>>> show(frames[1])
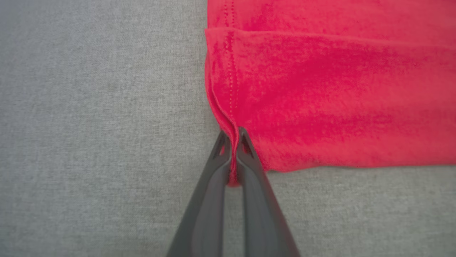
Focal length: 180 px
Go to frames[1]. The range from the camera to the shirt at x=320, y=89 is 105 mm.
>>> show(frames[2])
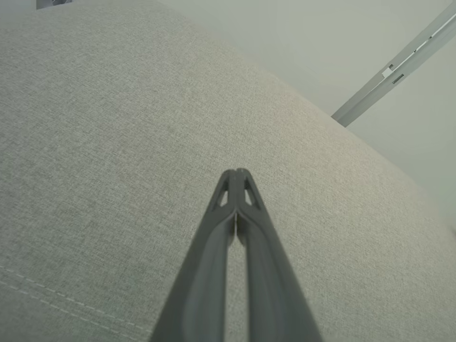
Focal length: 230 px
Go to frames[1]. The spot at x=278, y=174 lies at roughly 100 mm from the camera.
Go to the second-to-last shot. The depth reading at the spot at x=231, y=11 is 122 mm.
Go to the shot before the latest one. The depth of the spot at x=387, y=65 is 105 mm.
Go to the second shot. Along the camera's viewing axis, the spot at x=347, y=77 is 707 mm out.
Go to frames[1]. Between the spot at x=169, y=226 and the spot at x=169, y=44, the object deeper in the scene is the spot at x=169, y=44.
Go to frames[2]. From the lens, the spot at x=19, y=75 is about 182 mm away.
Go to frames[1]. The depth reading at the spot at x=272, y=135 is 99 mm.
